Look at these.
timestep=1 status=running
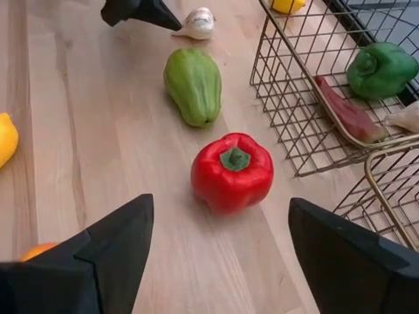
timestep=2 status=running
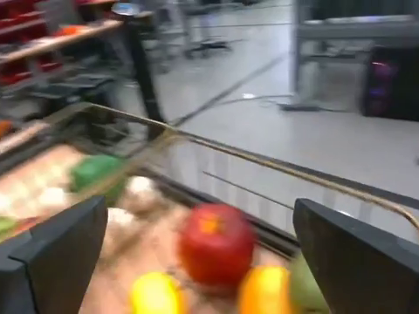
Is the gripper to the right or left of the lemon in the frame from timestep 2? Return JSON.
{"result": "right"}
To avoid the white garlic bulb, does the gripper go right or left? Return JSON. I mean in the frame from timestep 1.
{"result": "left"}
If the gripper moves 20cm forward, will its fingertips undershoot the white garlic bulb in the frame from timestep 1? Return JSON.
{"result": true}
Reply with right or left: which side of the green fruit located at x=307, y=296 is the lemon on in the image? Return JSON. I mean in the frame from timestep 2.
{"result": "left"}
